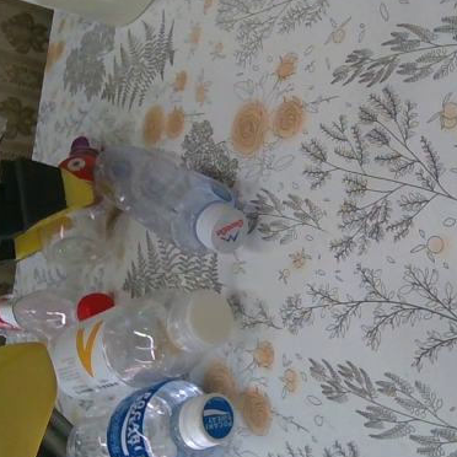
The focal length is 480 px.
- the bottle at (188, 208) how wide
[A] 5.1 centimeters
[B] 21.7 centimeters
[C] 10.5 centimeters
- [A] 5.1 centimeters
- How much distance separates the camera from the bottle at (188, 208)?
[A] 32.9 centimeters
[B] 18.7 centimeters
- [A] 32.9 centimeters
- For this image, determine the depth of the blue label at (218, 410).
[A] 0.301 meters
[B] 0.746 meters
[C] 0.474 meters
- [A] 0.301 meters
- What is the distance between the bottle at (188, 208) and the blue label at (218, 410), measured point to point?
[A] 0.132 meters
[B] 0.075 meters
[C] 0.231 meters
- [A] 0.132 meters
